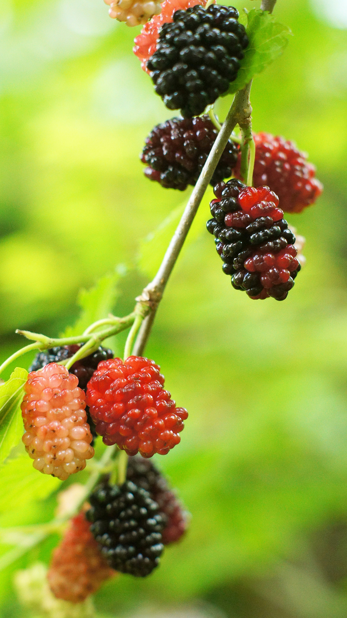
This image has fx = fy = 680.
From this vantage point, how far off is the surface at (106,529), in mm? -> 154 millimetres
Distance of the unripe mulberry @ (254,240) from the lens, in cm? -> 11.2 centimetres
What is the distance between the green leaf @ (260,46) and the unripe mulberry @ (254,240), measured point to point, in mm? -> 31 millimetres
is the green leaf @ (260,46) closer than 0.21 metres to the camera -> yes
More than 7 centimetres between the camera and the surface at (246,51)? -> yes
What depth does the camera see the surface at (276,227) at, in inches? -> 4.4 inches
